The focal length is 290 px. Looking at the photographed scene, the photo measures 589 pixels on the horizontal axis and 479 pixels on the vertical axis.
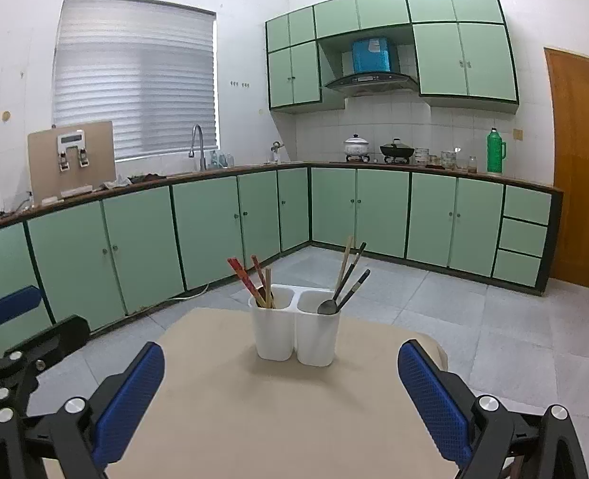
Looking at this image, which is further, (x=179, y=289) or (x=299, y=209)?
(x=299, y=209)

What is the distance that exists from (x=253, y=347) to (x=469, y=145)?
8.258 feet

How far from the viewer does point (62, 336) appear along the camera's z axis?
0.340 feet

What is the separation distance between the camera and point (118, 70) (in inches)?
62.68

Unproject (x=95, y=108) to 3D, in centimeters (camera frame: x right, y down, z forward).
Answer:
(-136.7, -95.0, 154.0)

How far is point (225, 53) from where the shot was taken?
2.294 meters

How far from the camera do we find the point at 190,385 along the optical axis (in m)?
0.427

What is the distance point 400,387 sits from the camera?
0.411 meters

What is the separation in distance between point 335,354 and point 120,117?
210.8 centimetres

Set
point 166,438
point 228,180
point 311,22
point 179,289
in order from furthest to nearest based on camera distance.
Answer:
point 311,22, point 228,180, point 179,289, point 166,438

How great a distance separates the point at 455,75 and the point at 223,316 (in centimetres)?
222.0

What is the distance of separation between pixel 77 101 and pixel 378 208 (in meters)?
2.422

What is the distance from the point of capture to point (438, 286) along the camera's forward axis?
186.1cm

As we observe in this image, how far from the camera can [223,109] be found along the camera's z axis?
2.413m

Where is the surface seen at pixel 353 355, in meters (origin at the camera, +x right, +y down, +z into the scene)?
(0.111, 0.213, 0.504)

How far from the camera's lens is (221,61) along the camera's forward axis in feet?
7.494

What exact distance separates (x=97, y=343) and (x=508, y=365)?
6.960 feet

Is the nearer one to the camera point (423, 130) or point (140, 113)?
point (140, 113)

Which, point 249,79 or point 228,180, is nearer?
point 228,180

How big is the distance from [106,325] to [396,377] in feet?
5.120

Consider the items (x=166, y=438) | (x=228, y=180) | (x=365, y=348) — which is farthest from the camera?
(x=228, y=180)

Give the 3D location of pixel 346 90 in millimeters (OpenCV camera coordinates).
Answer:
(500, -1397, 2460)

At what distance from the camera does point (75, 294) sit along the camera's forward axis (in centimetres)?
119.4
